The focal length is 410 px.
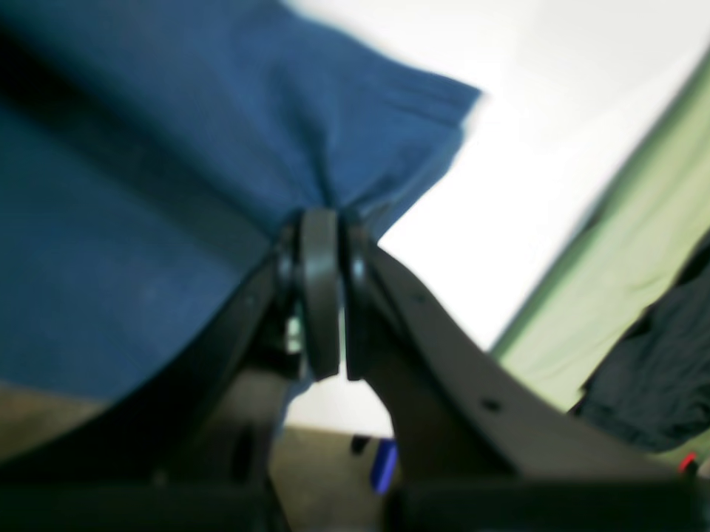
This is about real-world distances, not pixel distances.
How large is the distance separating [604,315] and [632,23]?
286mm

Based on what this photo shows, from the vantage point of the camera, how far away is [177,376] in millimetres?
62

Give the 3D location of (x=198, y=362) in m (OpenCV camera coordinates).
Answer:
(-0.026, 0.016, 0.065)

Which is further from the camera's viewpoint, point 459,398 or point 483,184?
point 483,184

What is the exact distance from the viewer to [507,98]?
9.84 inches

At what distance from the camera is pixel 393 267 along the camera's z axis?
9.1 centimetres

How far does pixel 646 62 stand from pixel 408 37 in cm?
21.9

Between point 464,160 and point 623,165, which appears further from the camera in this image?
point 623,165

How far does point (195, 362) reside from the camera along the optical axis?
0.213 feet

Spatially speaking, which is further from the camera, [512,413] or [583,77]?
[583,77]

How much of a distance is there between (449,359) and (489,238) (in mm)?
247

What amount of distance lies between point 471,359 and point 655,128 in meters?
0.387

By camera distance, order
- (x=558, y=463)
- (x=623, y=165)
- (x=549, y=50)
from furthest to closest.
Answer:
1. (x=623, y=165)
2. (x=549, y=50)
3. (x=558, y=463)

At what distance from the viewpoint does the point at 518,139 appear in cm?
27.0

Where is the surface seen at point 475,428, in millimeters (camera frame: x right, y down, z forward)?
(16, 21, 54)

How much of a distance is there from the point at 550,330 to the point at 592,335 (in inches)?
3.68

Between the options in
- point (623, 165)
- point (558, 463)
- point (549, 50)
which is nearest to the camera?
point (558, 463)

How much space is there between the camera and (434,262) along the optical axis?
27.7cm

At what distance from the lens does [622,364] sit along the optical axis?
0.528 m

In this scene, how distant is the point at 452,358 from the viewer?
0.066m

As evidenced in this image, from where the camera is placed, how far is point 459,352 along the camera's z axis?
0.068 m

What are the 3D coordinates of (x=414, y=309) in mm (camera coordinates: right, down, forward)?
(11, 8, 78)

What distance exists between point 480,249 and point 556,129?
9.6cm
